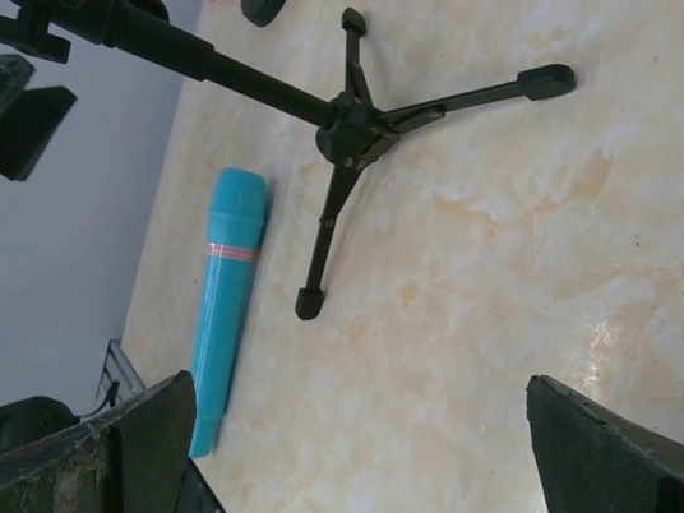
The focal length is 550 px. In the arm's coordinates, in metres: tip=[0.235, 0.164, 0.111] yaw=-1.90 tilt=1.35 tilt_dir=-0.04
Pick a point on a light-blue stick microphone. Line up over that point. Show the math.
Light-blue stick microphone: at (237, 204)
Going straight down, the gripper lands at: (573, 420)
Gap right in the image: about -0.245 m
Gap up in the image: about 0.191 m
Image right, in the arm's axes = (cos(yaw), sin(yaw)) = (cos(-1.90), sin(-1.90)) = (-0.323, -0.946)
Image up, in the arm's axes = (-sin(yaw), cos(yaw)) = (0.946, -0.323)
Move = gap right * image right + gap up * image up = -0.245 * (-0.323, -0.946) + 0.191 * (0.946, -0.323) = (0.260, 0.170) m
New position = tip + move = (0.235, 0.164) + (0.260, 0.170) = (0.495, 0.334) m
Length of the move = sqrt(0.260^2 + 0.170^2) = 0.311 m
Lined up before moving (within 0.02 m)? 0.311 >= 0.02, so no
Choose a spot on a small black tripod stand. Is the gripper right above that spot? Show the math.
Small black tripod stand: at (361, 130)
Going straight down, the gripper lands at: (573, 420)
Gap right in the image: about -0.083 m
Gap up in the image: about 0.162 m
Image right, in the arm's axes = (cos(yaw), sin(yaw)) = (cos(-1.90), sin(-1.90)) = (-0.323, -0.946)
Image up, in the arm's axes = (-sin(yaw), cos(yaw)) = (0.946, -0.323)
Move = gap right * image right + gap up * image up = -0.083 * (-0.323, -0.946) + 0.162 * (0.946, -0.323) = (0.180, 0.026) m
New position = tip + move = (0.235, 0.164) + (0.180, 0.026) = (0.415, 0.190) m
Length of the move = sqrt(0.180^2 + 0.026^2) = 0.182 m
Lined up (within 0.02 m)? 0.182 >= 0.02, so no
